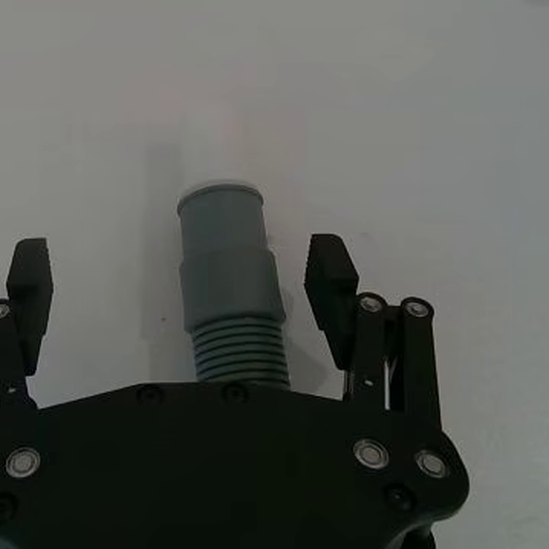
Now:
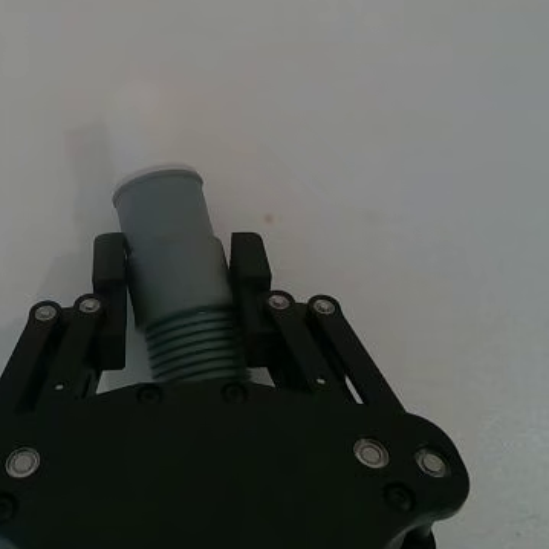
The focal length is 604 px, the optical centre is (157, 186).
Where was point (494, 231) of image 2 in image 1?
[485, 247]
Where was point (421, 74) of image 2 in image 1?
[410, 100]
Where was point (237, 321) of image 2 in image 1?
moved
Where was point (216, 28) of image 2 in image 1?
[216, 63]
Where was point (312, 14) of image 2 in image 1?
[306, 47]
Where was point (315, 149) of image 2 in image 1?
[313, 174]
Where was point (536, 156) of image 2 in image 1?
[522, 175]
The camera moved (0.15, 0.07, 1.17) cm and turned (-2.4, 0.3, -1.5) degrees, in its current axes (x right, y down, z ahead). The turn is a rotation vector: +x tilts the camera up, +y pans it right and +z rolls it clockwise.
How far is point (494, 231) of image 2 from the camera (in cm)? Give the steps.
Same point in image 1: (485, 247)
Lens distortion: small
Without the rotation = (485, 247) rotated by (2.4, -0.3, 1.5) degrees = (478, 230)
Parallax in x = 478 - 494 = -16 px
Pixels from centre = 478 - 157 = 321 px
Depth = (focal length × move right - pixels from centre × move ahead) / parallax = (604 × 0.15 - 321 × 1.17) / (-16) = (90.6 - 375.57) / (-16) = -284.97 / (-16) = 17.8 cm
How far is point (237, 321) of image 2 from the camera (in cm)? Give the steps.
Same point in image 1: it moved, so can't triangulate
Depth by eye ≈ 15.3 cm
